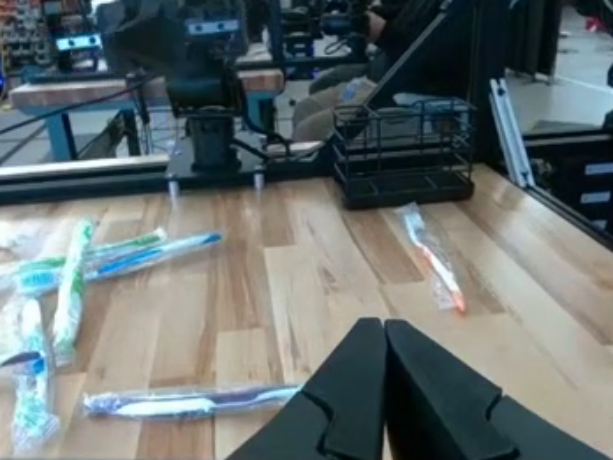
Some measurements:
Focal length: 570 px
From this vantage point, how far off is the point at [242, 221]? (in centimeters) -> Around 63.8 cm
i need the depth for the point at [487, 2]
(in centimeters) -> Around 70.3 cm
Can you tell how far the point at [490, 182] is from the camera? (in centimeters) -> Around 70.8 cm
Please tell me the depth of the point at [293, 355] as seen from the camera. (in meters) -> Around 0.401 m
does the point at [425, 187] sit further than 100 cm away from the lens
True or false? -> False
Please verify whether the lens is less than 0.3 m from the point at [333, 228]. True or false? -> False
